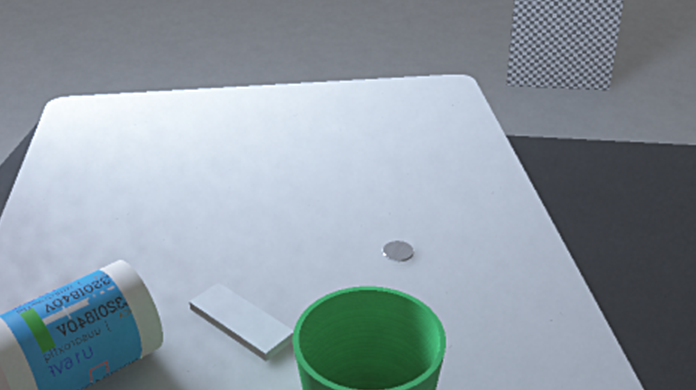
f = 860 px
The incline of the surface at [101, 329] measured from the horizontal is 54°.
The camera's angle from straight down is 56°.
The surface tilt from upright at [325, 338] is 7°.
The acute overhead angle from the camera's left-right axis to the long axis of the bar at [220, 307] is 41°.
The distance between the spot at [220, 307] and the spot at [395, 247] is 5.6 in.
